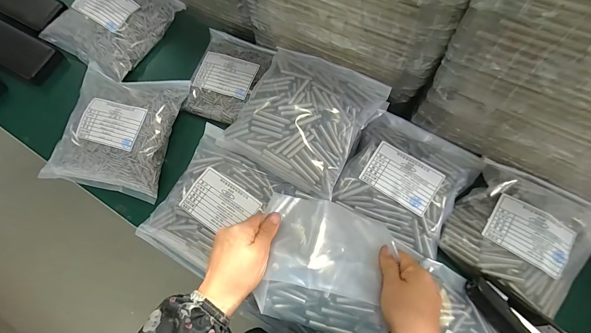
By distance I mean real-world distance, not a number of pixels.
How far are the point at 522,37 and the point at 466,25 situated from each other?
4.8 centimetres

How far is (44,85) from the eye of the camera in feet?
1.781

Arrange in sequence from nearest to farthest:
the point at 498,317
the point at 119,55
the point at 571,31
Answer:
the point at 571,31 → the point at 498,317 → the point at 119,55

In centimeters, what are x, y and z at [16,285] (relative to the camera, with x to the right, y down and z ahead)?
(-141.4, 60.3, 152.9)

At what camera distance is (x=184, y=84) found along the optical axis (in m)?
0.509

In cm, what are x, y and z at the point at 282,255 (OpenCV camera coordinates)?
(-1.4, 9.5, 32.0)

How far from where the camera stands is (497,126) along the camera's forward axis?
14.79 inches

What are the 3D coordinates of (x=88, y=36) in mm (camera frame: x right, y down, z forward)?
(-354, -222, 516)

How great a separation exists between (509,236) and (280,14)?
426mm

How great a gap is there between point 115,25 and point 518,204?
27.13 inches

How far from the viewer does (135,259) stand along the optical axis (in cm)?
199.5

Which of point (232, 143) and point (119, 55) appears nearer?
point (232, 143)

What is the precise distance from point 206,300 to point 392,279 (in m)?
0.186

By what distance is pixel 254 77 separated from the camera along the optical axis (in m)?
0.499

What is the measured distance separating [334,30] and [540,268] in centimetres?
39.6

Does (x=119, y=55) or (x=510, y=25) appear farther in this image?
(x=119, y=55)

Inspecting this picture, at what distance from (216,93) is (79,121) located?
0.217 meters

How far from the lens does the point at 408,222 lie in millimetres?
412

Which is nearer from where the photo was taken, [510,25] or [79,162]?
[510,25]

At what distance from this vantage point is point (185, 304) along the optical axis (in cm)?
27.3

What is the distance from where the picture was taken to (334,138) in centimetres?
42.2

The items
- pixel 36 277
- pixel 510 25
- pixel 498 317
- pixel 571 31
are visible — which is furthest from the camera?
pixel 36 277

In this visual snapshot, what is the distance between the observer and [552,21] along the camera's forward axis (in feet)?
0.797
